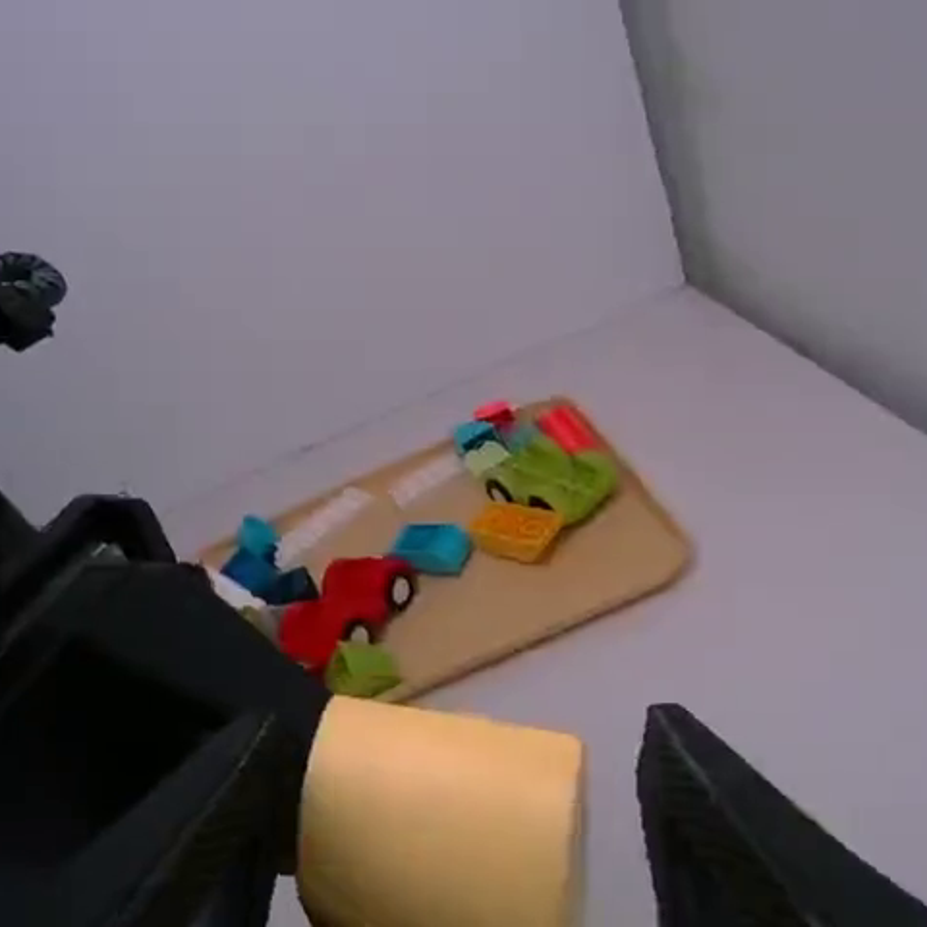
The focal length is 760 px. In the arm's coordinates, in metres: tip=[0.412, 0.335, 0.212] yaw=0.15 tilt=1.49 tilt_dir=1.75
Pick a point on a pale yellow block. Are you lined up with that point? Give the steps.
Pale yellow block: at (441, 823)
Spot straight below the gripper: (465, 750)
Gap right in the picture ≈ -0.001 m
Gap up in the picture ≈ -0.014 m
Picture right, in the arm's axes = (cos(yaw), sin(yaw)) = (cos(0.15), sin(0.15)) = (0.989, 0.149)
Picture up, in the arm's axes = (-sin(yaw), cos(yaw)) = (-0.149, 0.989)
Move = gap right × picture right + gap up × picture up = -0.001 × (0.989, 0.149) + (-0.014) × (-0.149, 0.989) = (0.001, -0.014) m
New position = tip + move = (0.412, 0.335) + (0.001, -0.014) = (0.413, 0.321) m
Distance to move = √(0.001² + (-0.014)²) = 0.014 m
Lined up (within 0.02 m)? 0.014 < 0.02, so yes
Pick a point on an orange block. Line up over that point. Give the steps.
Orange block: at (514, 532)
Spot straight below the gripper: (465, 750)
Gap right in the picture ≈ -0.044 m (measured in the arm's xy plane; from this camera angle, the point appears right of the landing spot)
Gap up in the picture ≈ 0.357 m
Picture right, in the arm's axes = (cos(yaw), sin(yaw)) = (cos(0.15), sin(0.15)) = (0.989, 0.149)
Picture up, in the arm's axes = (-sin(yaw), cos(yaw)) = (-0.149, 0.989)
Move = gap right × picture right + gap up × picture up = -0.044 × (0.989, 0.149) + 0.357 × (-0.149, 0.989) = (-0.097, 0.347) m
New position = tip + move = (0.412, 0.335) + (-0.097, 0.347) = (0.315, 0.682) m
Distance to move = √((-0.097)² + 0.347²) = 0.360 m
Already lined up (within 0.02 m)? 0.360 ≥ 0.02, so no
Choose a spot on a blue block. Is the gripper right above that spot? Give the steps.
Blue block: at (433, 549)
Spot straight below the gripper: (465, 750)
Gap right in the picture ≈ -0.103 m
Gap up in the picture ≈ 0.362 m
Picture right, in the arm's axes = (cos(yaw), sin(yaw)) = (cos(0.15), sin(0.15)) = (0.989, 0.149)
Picture up, in the arm's axes = (-sin(yaw), cos(yaw)) = (-0.149, 0.989)
Move = gap right × picture right + gap up × picture up = -0.103 × (0.989, 0.149) + 0.362 × (-0.149, 0.989) = (-0.156, 0.343) m
New position = tip + move = (0.412, 0.335) + (-0.156, 0.343) = (0.256, 0.678) m
Distance to move = √((-0.156)² + 0.343²) = 0.377 m
Lined up (within 0.02 m)? 0.377 ≥ 0.02, so no
